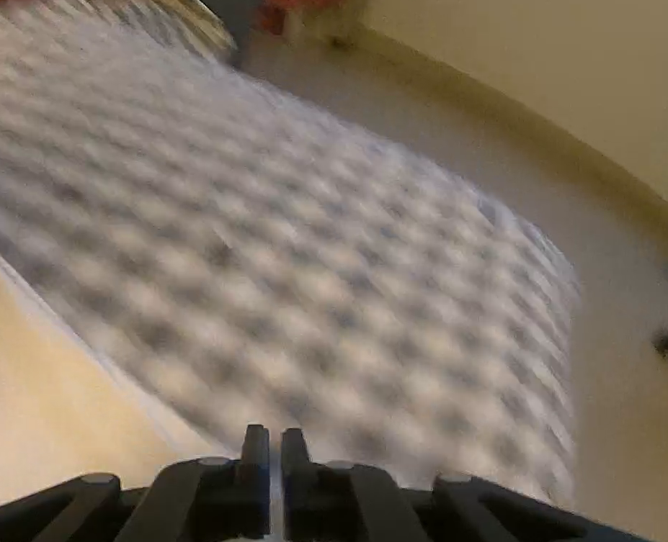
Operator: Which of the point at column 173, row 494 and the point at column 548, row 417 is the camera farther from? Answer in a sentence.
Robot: In terms of distance to the camera, between the point at column 173, row 494 and the point at column 548, row 417 the larger belongs to the point at column 548, row 417.
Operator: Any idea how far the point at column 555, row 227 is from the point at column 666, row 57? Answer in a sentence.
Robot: In the real scene, the point at column 555, row 227 and the point at column 666, row 57 are separated by 91.5 cm, point to point.
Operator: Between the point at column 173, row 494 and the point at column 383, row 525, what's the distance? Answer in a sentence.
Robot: In the real scene, the point at column 173, row 494 and the point at column 383, row 525 are separated by 3.4 cm, point to point.
